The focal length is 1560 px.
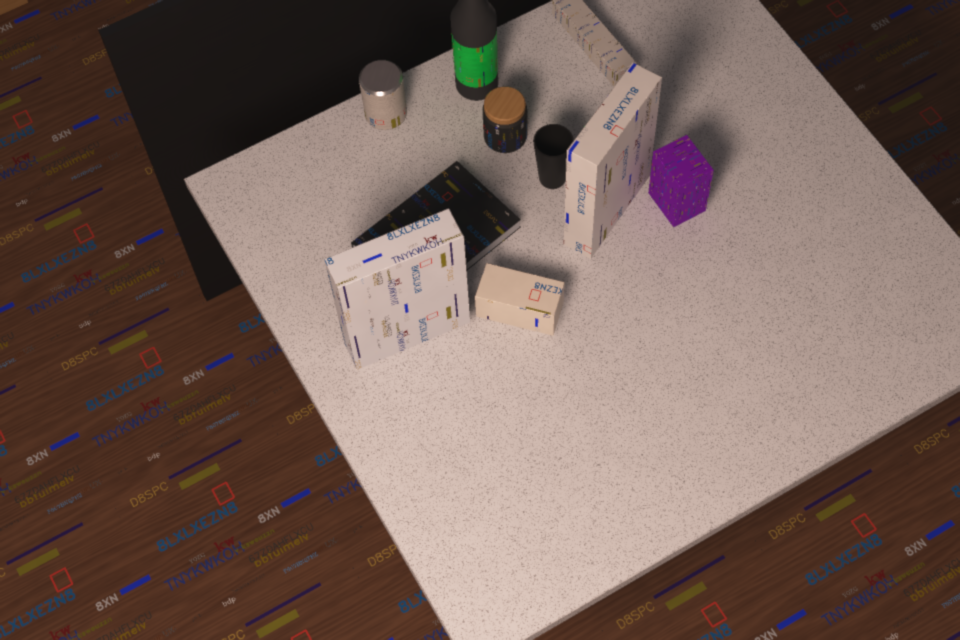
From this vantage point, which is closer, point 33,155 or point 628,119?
point 628,119

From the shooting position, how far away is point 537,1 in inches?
128.91

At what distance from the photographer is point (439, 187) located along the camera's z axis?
2.619 meters

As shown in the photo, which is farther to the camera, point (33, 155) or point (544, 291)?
point (33, 155)

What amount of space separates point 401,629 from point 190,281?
959mm

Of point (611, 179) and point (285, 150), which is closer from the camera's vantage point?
point (611, 179)

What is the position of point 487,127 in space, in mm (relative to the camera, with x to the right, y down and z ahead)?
(13, -324, 2624)

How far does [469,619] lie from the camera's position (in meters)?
2.302

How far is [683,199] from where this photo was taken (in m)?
2.528

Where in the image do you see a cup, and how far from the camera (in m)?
(552, 154), 2.629 m

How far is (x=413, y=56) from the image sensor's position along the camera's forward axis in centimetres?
319.9

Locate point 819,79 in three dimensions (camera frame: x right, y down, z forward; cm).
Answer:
(59.5, -42.1, 272.7)

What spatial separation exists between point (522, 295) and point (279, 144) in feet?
1.781

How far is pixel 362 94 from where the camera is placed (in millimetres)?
2640

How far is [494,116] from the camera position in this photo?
2590mm

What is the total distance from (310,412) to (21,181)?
0.943 m

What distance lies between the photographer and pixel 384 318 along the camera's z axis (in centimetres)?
238.8

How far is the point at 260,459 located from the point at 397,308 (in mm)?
1085
